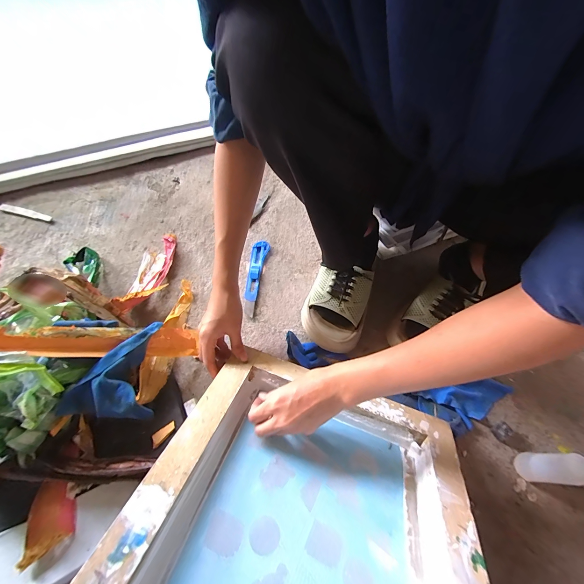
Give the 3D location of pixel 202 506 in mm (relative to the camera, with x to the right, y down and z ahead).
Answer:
(-89, 213, 273)

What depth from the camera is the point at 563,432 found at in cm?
40.7

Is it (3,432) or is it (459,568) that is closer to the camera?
(459,568)

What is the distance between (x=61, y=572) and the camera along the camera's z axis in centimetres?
29.6

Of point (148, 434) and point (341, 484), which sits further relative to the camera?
point (148, 434)

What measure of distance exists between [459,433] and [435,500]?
12.6cm

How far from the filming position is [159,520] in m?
0.231

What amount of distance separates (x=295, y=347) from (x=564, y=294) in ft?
1.018

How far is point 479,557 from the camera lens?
0.256 meters

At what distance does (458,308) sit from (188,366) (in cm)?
43.4

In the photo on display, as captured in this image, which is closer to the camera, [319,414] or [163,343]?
[319,414]

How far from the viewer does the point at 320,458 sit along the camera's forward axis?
1.115ft

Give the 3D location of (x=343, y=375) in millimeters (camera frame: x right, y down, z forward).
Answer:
(57, 93, 306)

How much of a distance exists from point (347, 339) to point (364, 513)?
0.209 metres

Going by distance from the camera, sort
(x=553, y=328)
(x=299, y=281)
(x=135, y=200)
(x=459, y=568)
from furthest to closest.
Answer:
(x=135, y=200) > (x=299, y=281) > (x=459, y=568) > (x=553, y=328)

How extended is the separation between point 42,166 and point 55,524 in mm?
677

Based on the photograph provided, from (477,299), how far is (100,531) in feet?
1.945

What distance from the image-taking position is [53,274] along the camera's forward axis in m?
0.386

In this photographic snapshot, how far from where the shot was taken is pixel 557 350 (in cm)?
19.4

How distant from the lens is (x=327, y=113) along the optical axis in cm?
21.6

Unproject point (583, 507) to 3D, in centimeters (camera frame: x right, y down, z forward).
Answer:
(39.1, 28.9, 36.8)

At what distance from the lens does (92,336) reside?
1.182 ft

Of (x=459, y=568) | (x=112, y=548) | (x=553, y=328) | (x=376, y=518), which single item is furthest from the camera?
(x=376, y=518)
